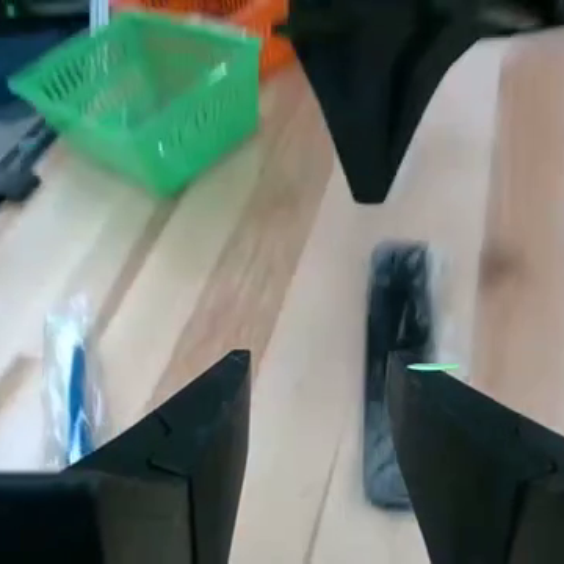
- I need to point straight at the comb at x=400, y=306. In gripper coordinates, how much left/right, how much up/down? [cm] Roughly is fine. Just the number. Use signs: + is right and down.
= [+5, +4]
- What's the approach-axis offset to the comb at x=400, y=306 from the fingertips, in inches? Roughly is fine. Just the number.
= 5
